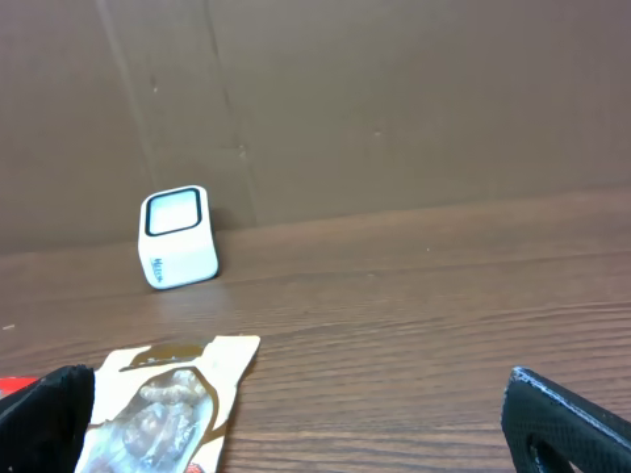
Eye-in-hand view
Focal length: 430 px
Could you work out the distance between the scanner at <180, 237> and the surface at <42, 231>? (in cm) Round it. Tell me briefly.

Best guess: 36 cm.

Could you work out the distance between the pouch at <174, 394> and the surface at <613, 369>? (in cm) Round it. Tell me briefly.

Best guess: 33 cm.

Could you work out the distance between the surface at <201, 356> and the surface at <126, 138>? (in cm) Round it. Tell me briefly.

Best guess: 40 cm.

